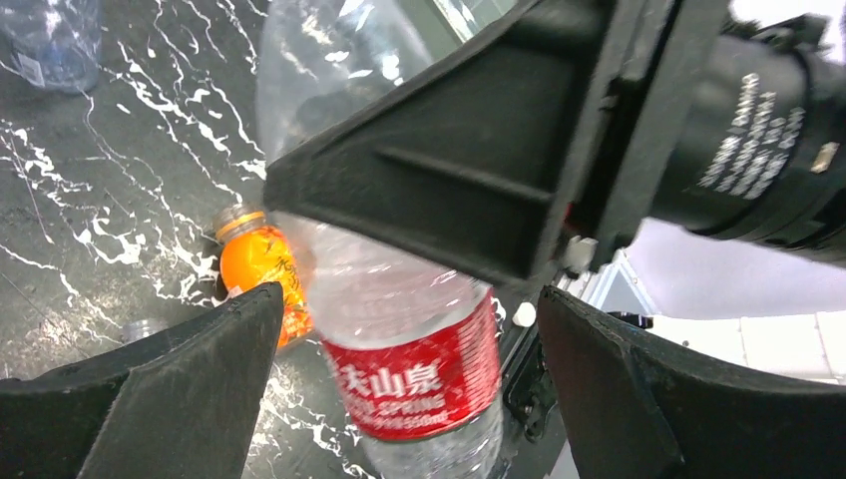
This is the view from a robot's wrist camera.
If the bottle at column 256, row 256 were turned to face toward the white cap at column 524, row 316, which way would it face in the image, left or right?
right
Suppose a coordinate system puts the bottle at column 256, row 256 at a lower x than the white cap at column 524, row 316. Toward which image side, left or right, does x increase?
right
